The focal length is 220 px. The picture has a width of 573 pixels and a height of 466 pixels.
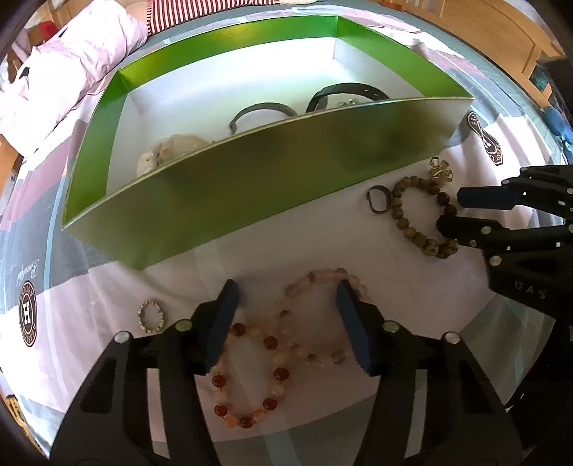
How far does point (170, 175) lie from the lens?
7.4 centimetres

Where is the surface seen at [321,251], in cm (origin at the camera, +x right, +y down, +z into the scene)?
(2.1, 1.4, 12.9)

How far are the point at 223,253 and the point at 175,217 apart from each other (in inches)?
1.62

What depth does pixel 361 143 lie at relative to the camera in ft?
0.35

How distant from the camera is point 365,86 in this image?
0.12 meters

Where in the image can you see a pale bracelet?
(172, 151)

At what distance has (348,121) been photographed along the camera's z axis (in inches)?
3.47

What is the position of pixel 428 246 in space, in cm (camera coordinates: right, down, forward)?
(9.3, 1.2, 12.2)

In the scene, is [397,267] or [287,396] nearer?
[287,396]

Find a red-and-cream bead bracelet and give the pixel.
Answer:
(250, 376)

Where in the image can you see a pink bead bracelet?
[315, 318]

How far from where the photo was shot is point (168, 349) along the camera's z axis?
2.34 inches

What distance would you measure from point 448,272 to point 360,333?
0.10 meters

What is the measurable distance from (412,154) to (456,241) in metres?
0.07

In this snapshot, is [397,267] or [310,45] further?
[310,45]

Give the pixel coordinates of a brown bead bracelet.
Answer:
(415,222)

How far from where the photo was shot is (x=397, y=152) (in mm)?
131

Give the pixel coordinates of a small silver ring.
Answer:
(152, 317)

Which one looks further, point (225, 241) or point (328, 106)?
point (328, 106)

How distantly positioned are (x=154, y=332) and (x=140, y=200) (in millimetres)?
85

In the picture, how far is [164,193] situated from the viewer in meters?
0.08

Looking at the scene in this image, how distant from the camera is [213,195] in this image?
0.10 meters

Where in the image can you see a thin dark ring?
(376,199)
